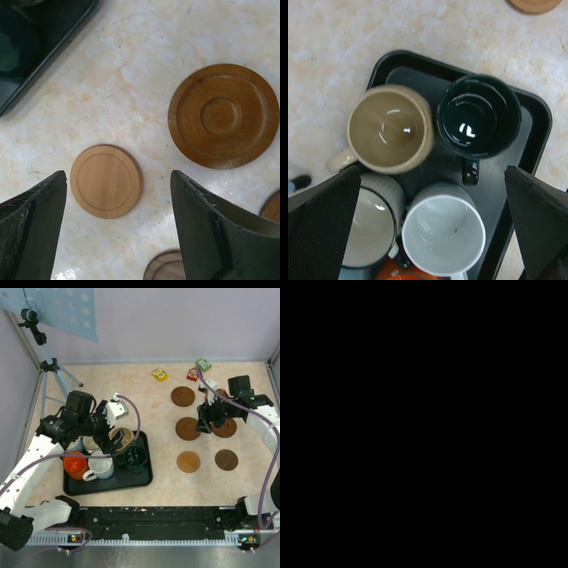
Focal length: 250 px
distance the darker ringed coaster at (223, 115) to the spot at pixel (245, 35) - 86 millimetres
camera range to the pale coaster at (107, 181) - 300 millimetres
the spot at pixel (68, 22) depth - 301 millimetres
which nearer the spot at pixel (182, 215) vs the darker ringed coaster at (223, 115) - the spot at pixel (182, 215)
